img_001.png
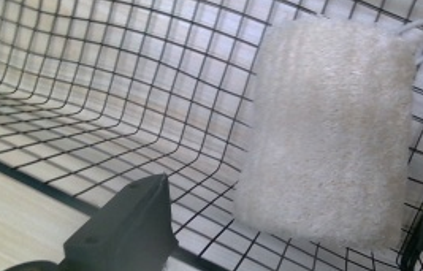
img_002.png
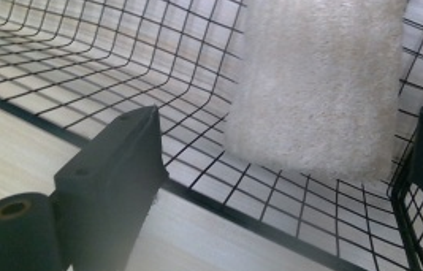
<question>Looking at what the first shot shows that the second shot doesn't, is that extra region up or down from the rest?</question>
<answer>Up</answer>
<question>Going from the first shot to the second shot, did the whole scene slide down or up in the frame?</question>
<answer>Up</answer>
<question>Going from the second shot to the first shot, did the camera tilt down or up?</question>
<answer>Up</answer>
